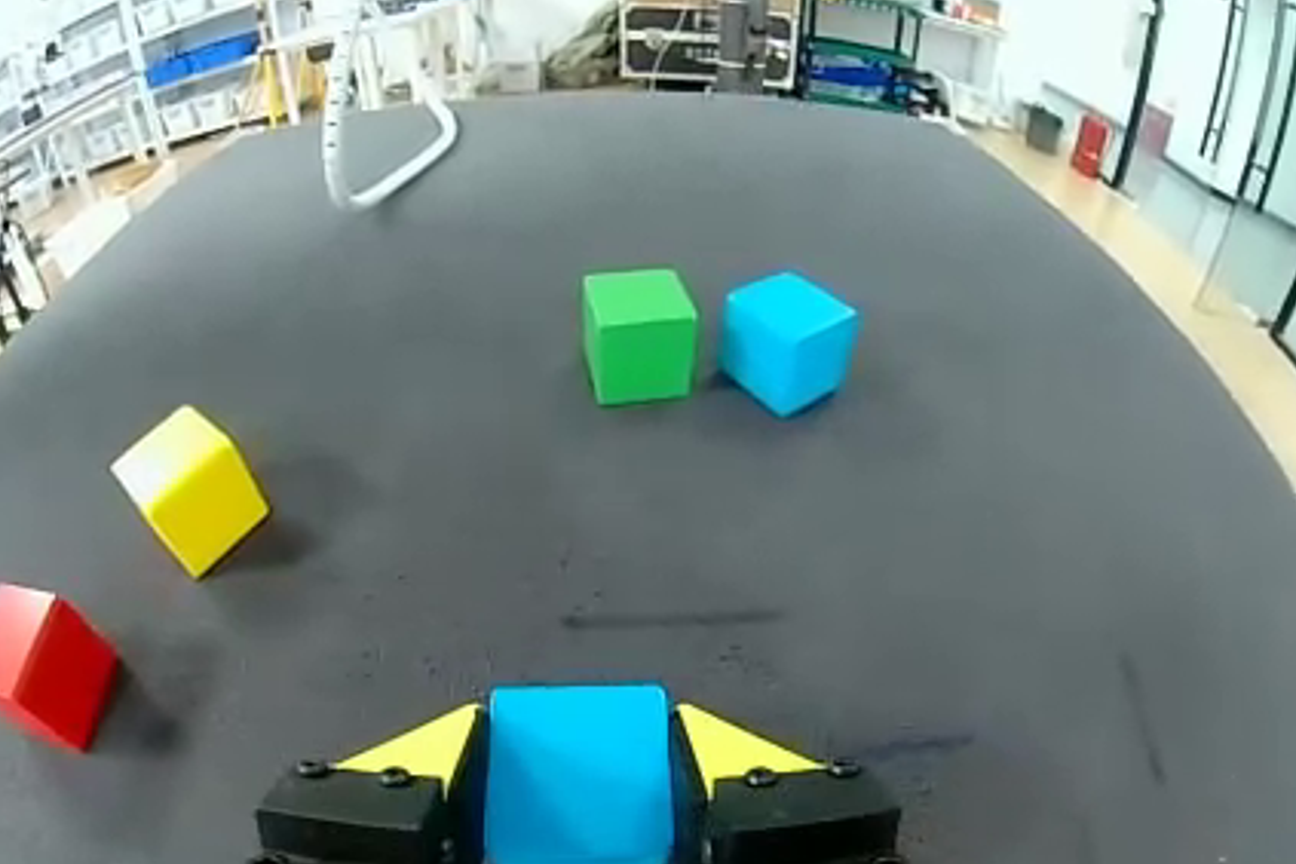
If motion from the yellow cube located at (185, 473)'s position to the blue cube located at (788, 332)'s position continued one more equal step, would it end up to the left or right of the blue cube located at (788, 332)?
1) right
2) left
1
Tapping the green cube located at (638, 317) on its right side as the camera sees it: will that move the green cube located at (638, 317) away from the yellow cube located at (185, 473)?
1) yes
2) no
2
With scissors working up from the picture's bottom, which of the green cube located at (638, 317) or the yellow cube located at (185, 473) do they reach first?
1) the green cube
2) the yellow cube
2
